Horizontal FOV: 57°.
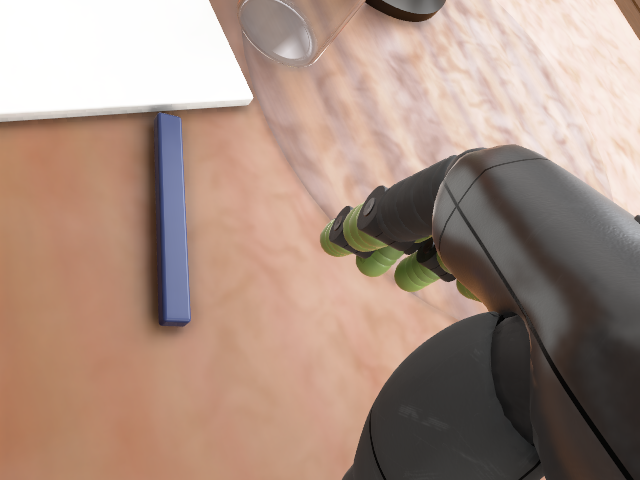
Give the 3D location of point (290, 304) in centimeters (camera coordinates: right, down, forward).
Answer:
(-1.8, 3.9, 35.3)

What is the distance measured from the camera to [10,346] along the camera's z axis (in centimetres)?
26.4

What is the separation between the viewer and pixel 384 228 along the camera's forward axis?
0.575 ft

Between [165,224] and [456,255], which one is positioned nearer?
[456,255]

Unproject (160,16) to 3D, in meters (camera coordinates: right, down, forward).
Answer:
(-0.103, -0.145, 0.381)

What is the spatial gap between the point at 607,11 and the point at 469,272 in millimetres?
922

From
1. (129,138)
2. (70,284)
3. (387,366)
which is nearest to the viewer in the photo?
(70,284)

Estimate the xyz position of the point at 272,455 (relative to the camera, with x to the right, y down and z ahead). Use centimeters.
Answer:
(-2.5, 11.3, 30.8)

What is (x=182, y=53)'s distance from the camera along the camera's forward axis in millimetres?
378

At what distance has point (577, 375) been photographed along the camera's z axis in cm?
7.9

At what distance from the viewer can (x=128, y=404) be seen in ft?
0.919

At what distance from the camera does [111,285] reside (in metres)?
0.300

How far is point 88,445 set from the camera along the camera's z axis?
0.264 metres

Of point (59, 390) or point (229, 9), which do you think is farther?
point (229, 9)

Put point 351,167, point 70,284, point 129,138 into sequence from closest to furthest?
1. point 70,284
2. point 129,138
3. point 351,167

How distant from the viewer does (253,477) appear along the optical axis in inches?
11.71

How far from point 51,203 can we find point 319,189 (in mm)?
173

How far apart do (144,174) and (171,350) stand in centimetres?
10.4

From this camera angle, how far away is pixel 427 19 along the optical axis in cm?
57.9

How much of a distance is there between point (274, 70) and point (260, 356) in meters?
0.215

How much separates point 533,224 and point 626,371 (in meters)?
0.035

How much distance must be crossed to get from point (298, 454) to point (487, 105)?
0.396 meters
